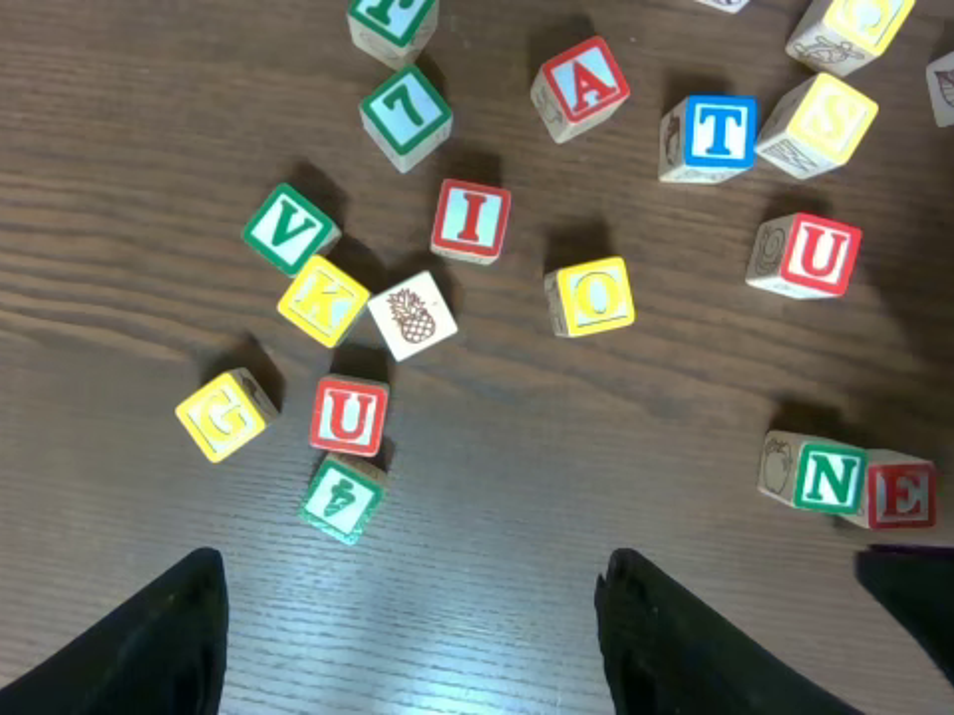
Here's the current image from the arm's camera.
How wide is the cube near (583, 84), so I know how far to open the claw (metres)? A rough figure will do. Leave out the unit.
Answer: 0.04
